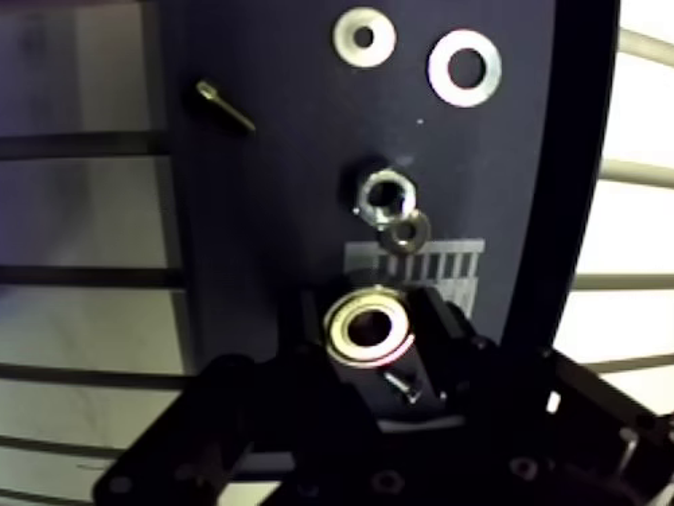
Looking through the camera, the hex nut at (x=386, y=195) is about 16.1 centimetres away.
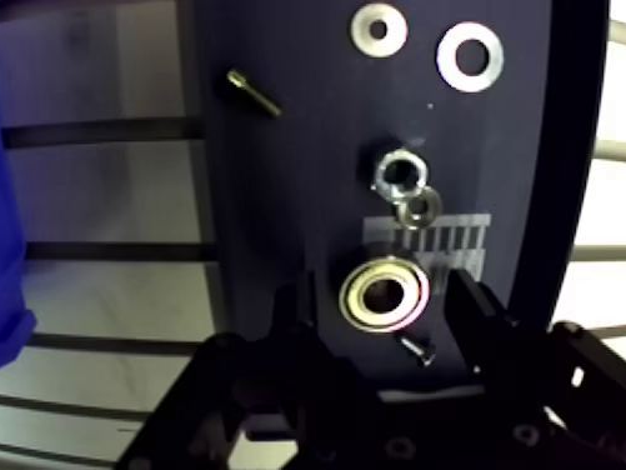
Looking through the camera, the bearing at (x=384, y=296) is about 18.5 centimetres away.
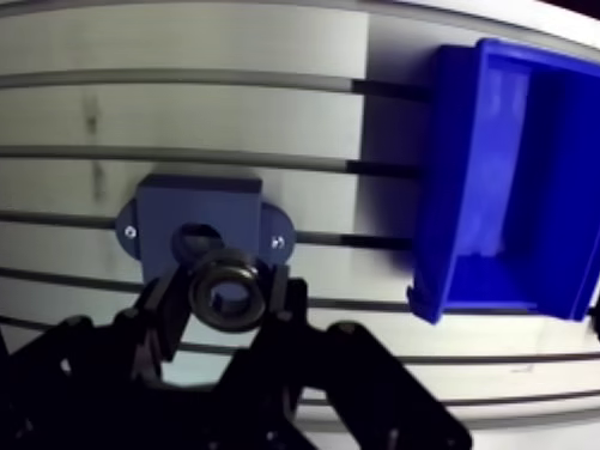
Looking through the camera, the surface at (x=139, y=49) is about 24.9 centimetres away.
